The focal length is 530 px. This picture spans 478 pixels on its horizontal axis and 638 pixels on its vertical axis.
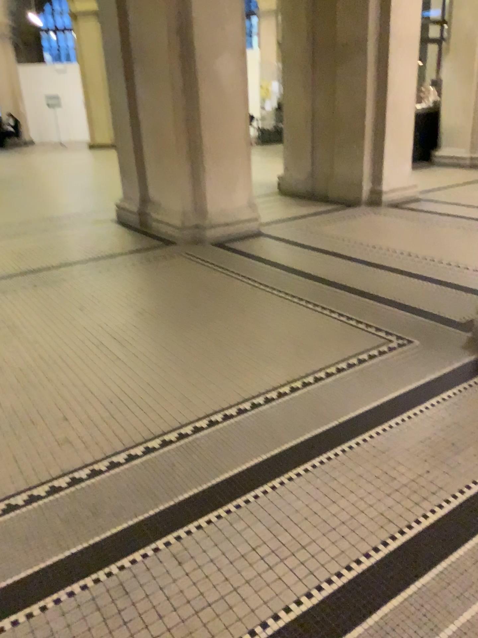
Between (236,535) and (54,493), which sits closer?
(236,535)

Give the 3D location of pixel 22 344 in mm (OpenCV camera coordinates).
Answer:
(-1346, 199, 3291)

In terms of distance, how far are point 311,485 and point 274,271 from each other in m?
2.61

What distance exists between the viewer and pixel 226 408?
8.16 ft

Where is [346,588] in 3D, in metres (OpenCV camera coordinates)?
(0.32, 0.81, 1.54)

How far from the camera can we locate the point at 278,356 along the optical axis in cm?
294

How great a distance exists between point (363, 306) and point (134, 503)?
2.19 m

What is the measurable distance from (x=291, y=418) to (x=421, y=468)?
60 cm

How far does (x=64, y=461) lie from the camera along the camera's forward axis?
2160mm

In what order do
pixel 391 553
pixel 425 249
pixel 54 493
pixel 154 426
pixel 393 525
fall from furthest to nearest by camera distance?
pixel 425 249 → pixel 154 426 → pixel 54 493 → pixel 393 525 → pixel 391 553

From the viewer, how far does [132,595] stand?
155 centimetres

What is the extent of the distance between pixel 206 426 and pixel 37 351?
137cm

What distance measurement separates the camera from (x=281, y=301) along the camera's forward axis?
374cm

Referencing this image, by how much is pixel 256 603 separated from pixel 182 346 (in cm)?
179

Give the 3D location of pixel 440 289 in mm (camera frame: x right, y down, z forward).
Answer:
(1481, -167, 3850)

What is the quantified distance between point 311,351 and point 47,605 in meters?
1.85

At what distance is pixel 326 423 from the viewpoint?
232 centimetres

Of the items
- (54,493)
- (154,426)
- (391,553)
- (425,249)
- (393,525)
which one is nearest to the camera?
(391,553)

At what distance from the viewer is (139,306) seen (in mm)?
3801

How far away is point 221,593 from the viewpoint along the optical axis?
5.06 ft

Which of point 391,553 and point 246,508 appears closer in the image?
point 391,553

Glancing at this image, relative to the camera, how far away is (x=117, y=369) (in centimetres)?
291

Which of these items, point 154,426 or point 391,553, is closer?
point 391,553
